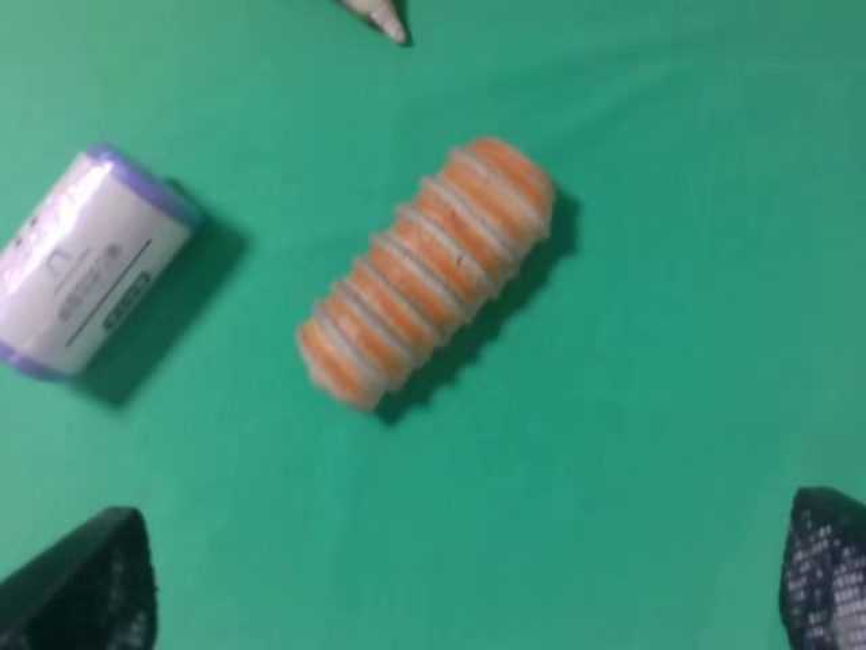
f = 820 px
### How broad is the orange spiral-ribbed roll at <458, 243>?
I'd estimate 5.9cm.

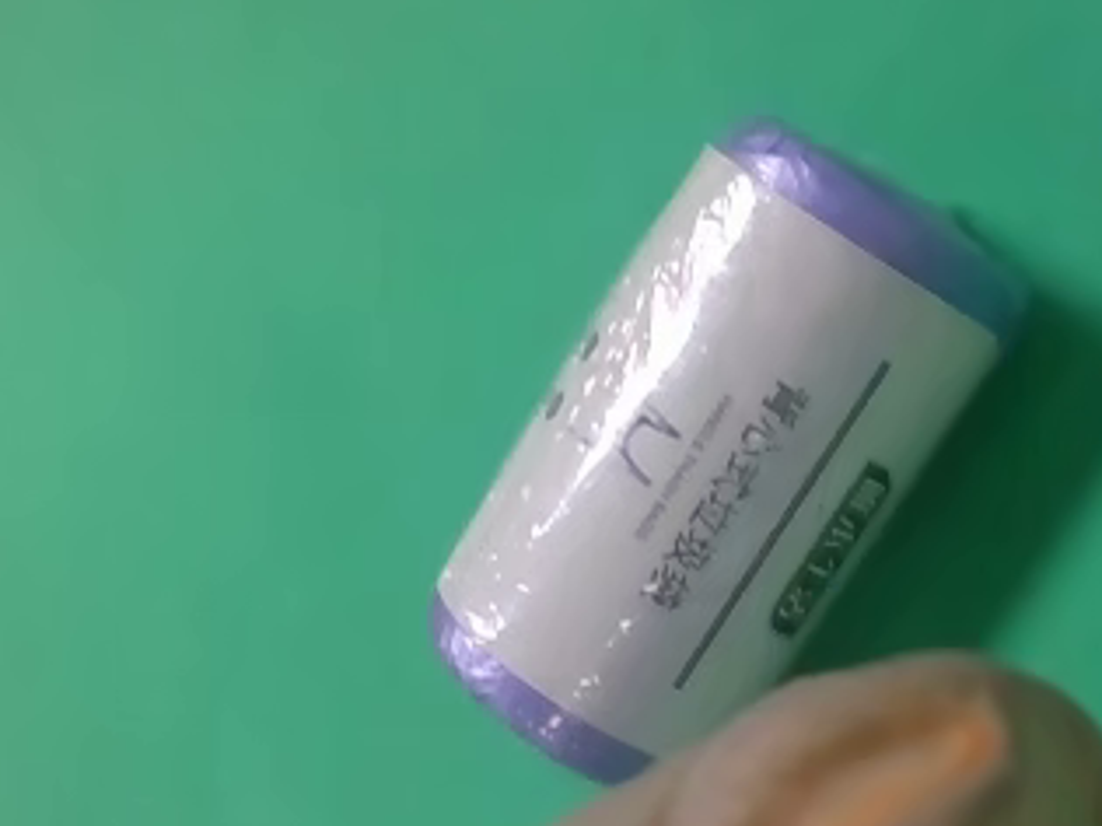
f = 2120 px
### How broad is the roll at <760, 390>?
I'd estimate 6.4cm.

